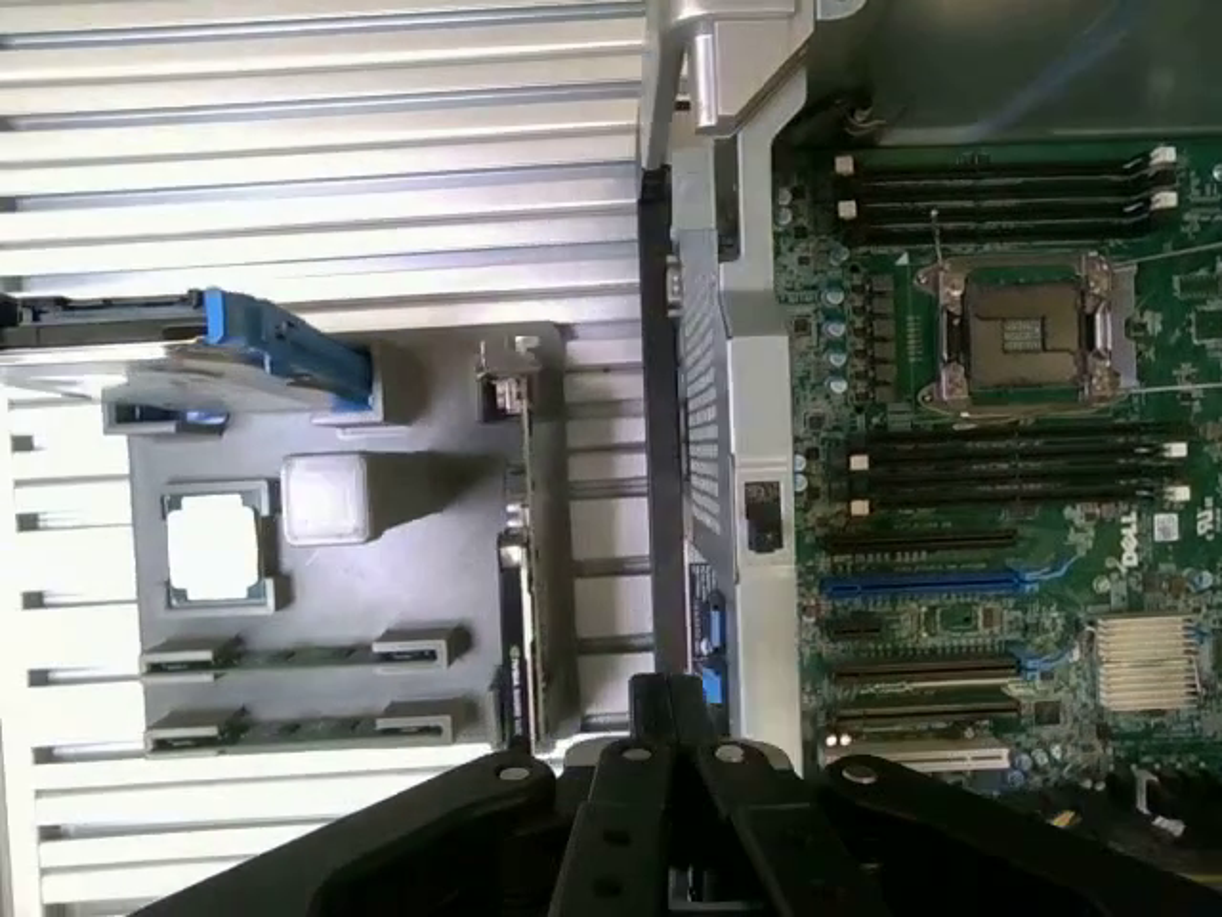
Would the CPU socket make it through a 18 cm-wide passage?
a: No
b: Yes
b
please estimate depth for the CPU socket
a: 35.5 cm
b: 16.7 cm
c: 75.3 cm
a
